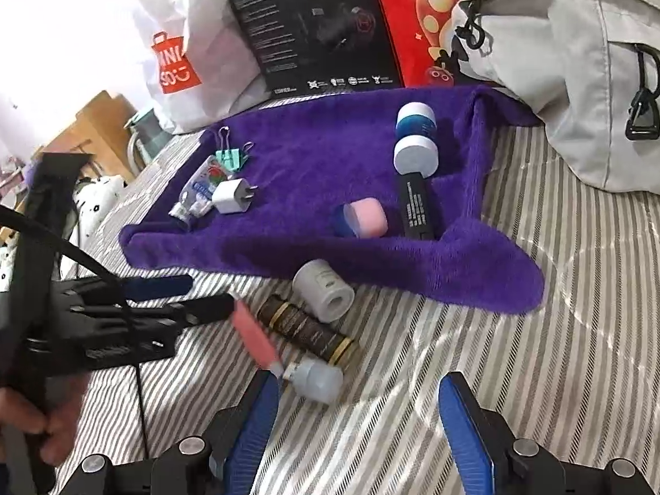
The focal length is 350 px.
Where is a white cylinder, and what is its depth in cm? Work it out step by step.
Location: (318, 285)
Opposite edges: (300, 268), (344, 313)
Size in pixels = sqrt((344 - 300)**2 + (313 - 268)**2) = 63 px
Physical size ~ 4.1 cm
Depth = focal length * physical size / size in pixels = 350 * 4.1 / 63 = 22.8 cm
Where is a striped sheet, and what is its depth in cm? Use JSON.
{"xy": [643, 329], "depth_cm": 16.2}
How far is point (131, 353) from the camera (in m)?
0.14
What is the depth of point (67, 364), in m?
0.12
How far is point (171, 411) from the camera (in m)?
0.22
